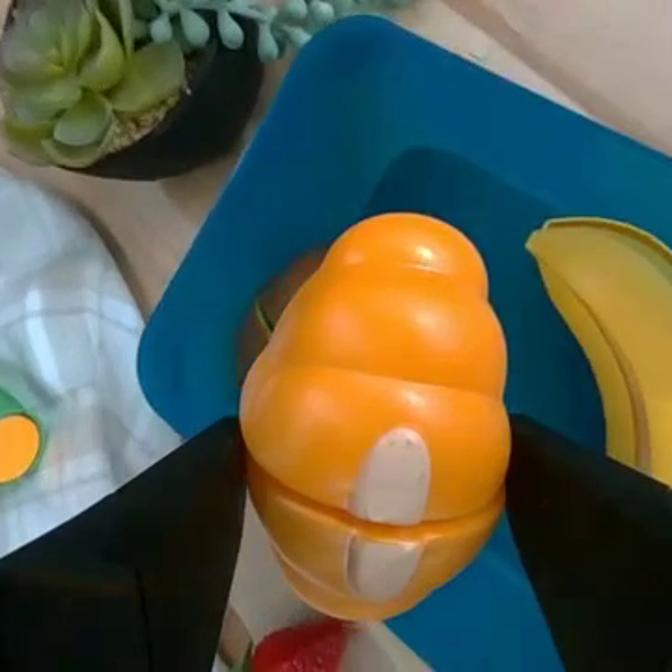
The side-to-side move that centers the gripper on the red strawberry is 0.017 meters to the left.
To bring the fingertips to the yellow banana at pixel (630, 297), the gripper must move 0.071 meters to the right, 0.009 meters up and 0.060 meters forward.
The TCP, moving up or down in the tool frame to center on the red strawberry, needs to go 0.119 meters down.
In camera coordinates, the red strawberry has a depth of 0.210 meters.
